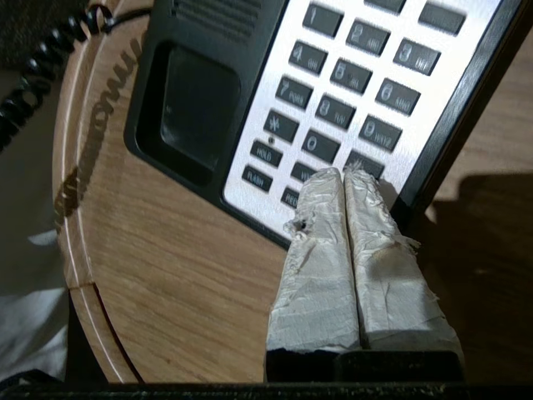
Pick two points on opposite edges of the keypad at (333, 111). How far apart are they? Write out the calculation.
Actual span ≈ 1.4 cm
Edges: (319, 105), (351, 119)
Apparent span = √((351 − 319)² + (119 − 105)²) = 35 px
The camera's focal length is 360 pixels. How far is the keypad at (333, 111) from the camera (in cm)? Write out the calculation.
Depth = focal length × actual span ÷ apparent span = 360 × 1.4 ÷ 35 = 14.4 cm
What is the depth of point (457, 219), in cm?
15.9
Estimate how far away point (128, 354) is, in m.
0.231
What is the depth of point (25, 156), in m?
0.515
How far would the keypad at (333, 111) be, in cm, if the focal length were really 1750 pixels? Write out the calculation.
Depth = focal length × actual span ÷ apparent span = 1750 × 1.4 ÷ 35 = 70.0 cm
